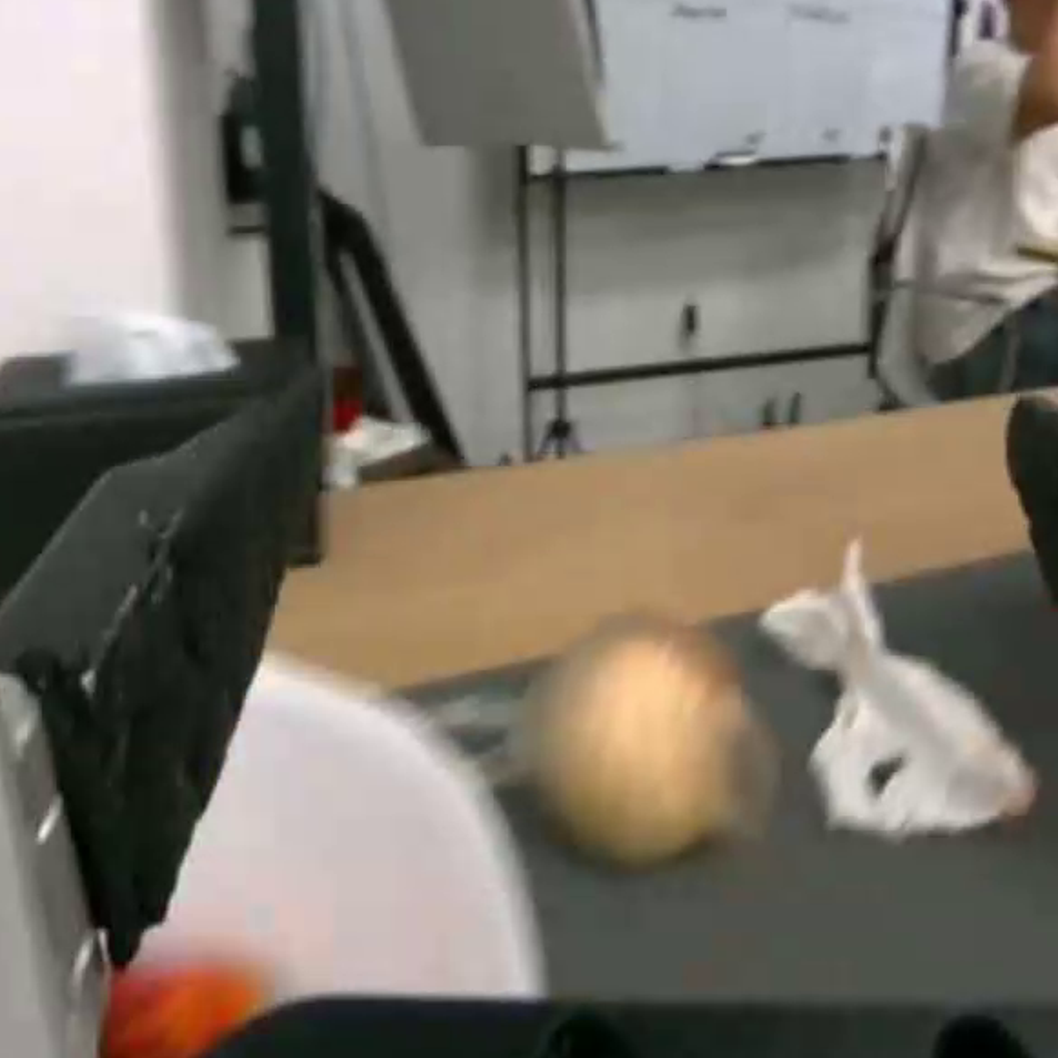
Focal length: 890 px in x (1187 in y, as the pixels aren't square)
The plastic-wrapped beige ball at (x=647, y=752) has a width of 9 centimeters.
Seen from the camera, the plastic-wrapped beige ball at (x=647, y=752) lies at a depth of 34 centimeters.
